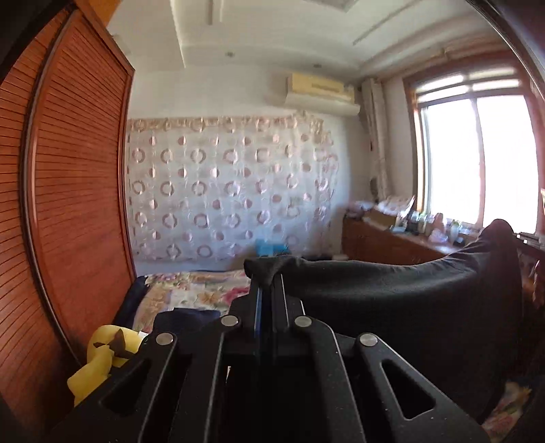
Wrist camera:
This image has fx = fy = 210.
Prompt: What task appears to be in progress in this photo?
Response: Handling a dark garment

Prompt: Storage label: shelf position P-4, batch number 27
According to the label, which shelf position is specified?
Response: P-4

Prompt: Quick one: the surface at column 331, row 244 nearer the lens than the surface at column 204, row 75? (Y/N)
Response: N

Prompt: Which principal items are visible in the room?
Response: Dark fabric, bed, patterned curtain or panel, air conditioner, window, wooden louvred door, yellow item

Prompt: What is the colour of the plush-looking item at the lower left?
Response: Yellow

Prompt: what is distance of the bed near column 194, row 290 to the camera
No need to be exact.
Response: 1.1 meters

